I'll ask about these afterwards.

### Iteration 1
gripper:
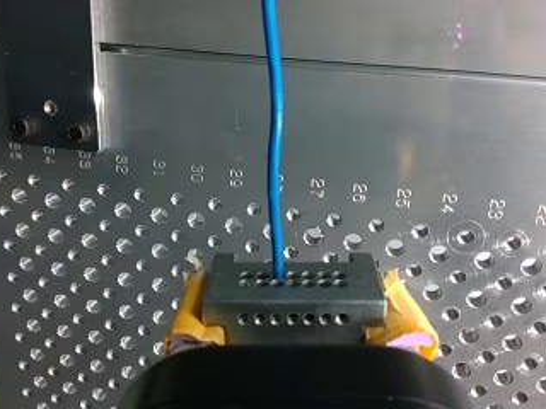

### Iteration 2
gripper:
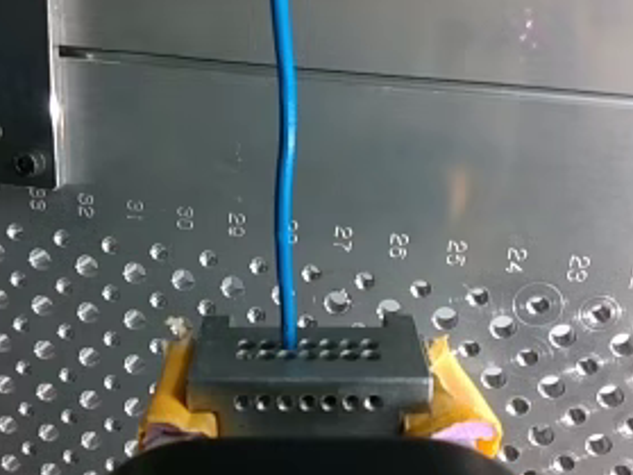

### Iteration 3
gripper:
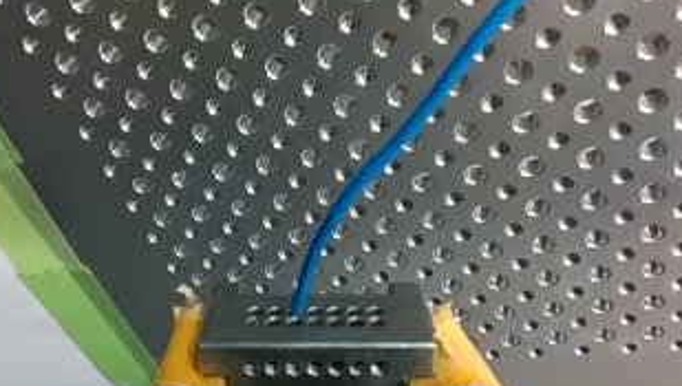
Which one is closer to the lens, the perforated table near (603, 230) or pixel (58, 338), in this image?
the perforated table near (603, 230)
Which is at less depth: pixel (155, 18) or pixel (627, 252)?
pixel (155, 18)
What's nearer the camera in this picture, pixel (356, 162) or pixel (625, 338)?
pixel (356, 162)
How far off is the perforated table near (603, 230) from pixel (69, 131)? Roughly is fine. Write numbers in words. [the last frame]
nine inches
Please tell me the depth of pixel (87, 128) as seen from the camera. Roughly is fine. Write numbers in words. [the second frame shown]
ten inches
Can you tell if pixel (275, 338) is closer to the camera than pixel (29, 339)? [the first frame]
yes
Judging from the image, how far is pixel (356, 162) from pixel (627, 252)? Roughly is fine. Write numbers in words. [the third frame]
five inches
